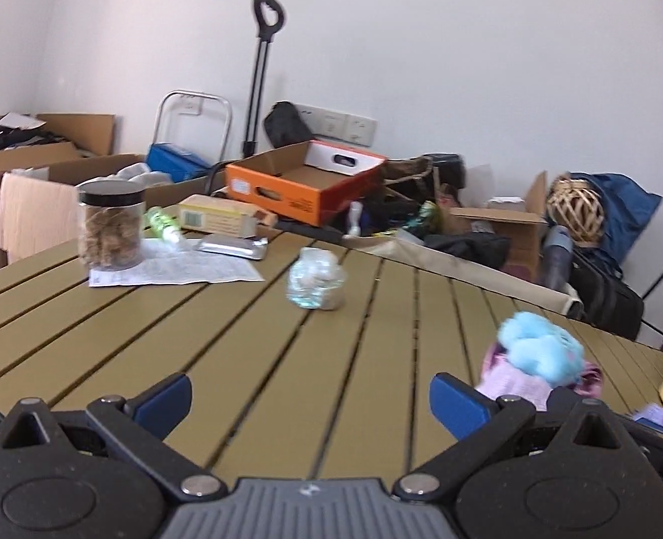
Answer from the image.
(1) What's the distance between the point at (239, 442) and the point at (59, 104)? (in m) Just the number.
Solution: 1.763
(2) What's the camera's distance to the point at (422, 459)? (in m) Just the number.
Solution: 0.237
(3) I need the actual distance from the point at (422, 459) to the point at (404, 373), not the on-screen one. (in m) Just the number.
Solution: 0.106
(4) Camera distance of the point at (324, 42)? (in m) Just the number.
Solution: 1.039
